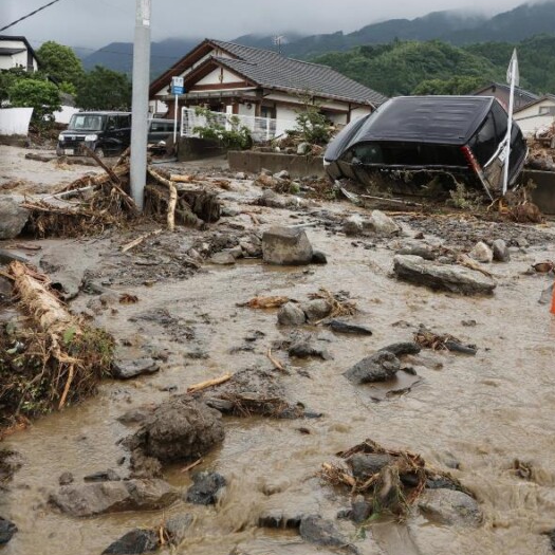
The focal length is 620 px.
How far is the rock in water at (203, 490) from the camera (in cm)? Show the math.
Endpoints: (188, 487), (225, 487)
Physical size ≈ 17.1 cm
Apparent size = 225 − 188 = 37 px
Distance from the camera = focal length × physical size / apparent size = 620 × 17.1 / 37 = 286.5 cm
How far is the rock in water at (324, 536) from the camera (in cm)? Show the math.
Endpoints: (298, 529), (356, 548)
Physical size ≈ 25.9 cm
Apparent size = √((356 − 298)² + (548 − 529)²) = 61 px
Distance from the camera = focal length × physical size / apparent size = 620 × 25.9 / 61 = 263.2 cm
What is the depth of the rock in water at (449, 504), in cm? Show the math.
Endpoints: (417, 507), (481, 512)
Physical size ≈ 29.8 cm
Apparent size = √((481 − 417)² + (512 − 507)²) = 64 px
Distance from the camera = focal length × physical size / apparent size = 620 × 29.8 / 64 = 288.7 cm
